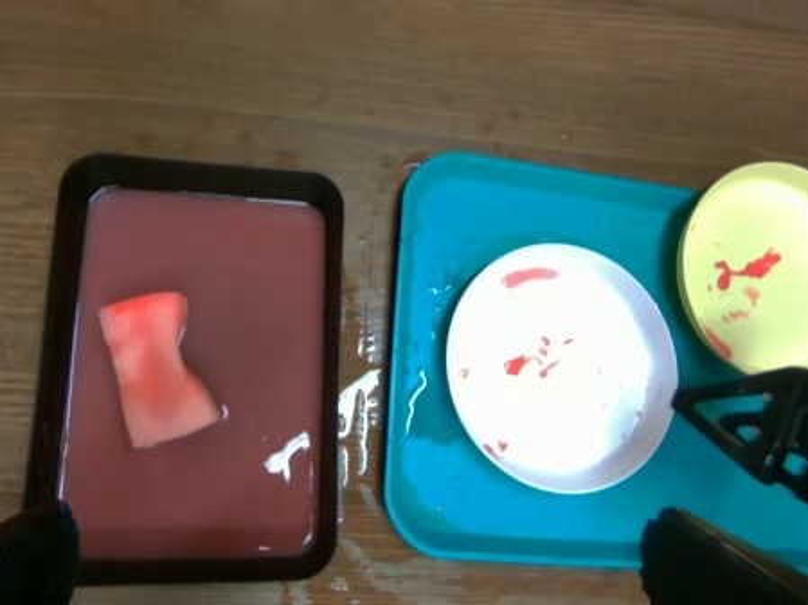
Q1. Checking: how far is the pink-stained sponge from my camera right now?
[1] 374 mm [2] 225 mm
A1. [1] 374 mm

Q2. how far is the pink-stained sponge off the gripper centerline, left or right?
[1] left 131 mm [2] right 131 mm
A2. [1] left 131 mm

